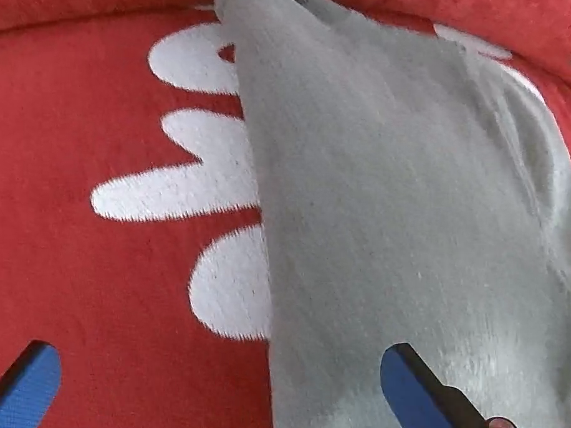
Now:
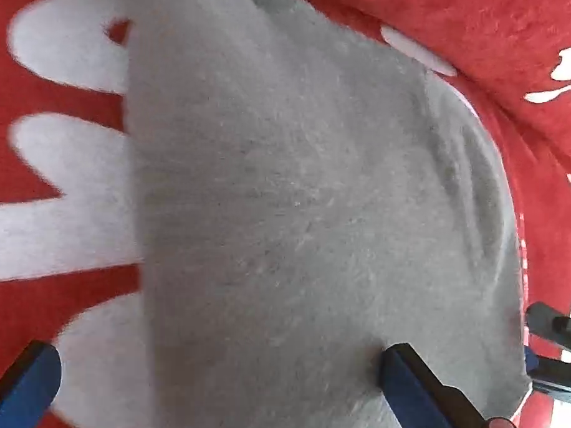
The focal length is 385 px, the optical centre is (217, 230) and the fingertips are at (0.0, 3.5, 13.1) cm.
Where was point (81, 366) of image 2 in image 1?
[216, 282]
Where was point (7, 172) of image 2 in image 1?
[157, 149]
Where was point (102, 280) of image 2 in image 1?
[234, 216]
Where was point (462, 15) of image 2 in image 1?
out of view
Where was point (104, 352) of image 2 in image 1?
[234, 271]
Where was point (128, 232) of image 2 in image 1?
[249, 184]
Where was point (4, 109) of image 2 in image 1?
[150, 109]
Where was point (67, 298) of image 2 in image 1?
[207, 230]
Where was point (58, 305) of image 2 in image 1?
[201, 236]
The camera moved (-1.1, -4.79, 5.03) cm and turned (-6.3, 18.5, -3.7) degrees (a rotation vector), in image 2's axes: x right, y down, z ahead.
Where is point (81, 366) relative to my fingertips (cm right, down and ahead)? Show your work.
Match in image 1: (216, 282)
Lens distortion: too large to triangulate
Estimated depth: about 13.0 cm
Right of the camera: about -5.0 cm
Down from the camera: about 5.0 cm
Offset = (right, down, depth) - fingertips = (-5.0, 5.0, 13.0) - (0.0, 3.5, 13.1) = (-5.0, 1.5, -0.1) cm
Would the fingertips close on that exact spot? maybe
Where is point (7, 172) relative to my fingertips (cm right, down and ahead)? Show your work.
Match in image 1: (157, 149)
Lens distortion: significant, but it mostly cancels in the depth
With the camera's turn undone = (157, 149) rotated by (6.3, -18.5, 3.7) degrees = (21, 83)
Disparity in y = 83 - 172 = -89 px
Pixels from centre = 83 - 230 = -147 px
Depth = (focal length * move down - pixels from centre * move ahead) / disparity = (385 * (-4.79) - (-147) * 5.03) / (-89) = (-1844.15 - (-739.41)) / (-89) = -1104.74 / (-89) = 12.4 cm
Right of the camera: about -7.6 cm
Down from the camera: about -2.1 cm
Offset = (right, down, depth) - fingertips = (-7.6, -2.1, 12.4) - (0.0, 3.5, 13.1) = (-7.6, -5.6, -0.7) cm
Would the fingertips close on that exact spot? no
